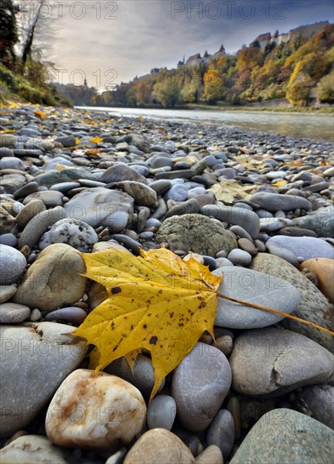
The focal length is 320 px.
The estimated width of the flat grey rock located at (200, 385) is 5.1 cm.
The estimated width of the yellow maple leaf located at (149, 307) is 14.5 cm.
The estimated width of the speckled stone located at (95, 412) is 7.8 cm.
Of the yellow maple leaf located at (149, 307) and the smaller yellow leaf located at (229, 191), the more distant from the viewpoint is the smaller yellow leaf.
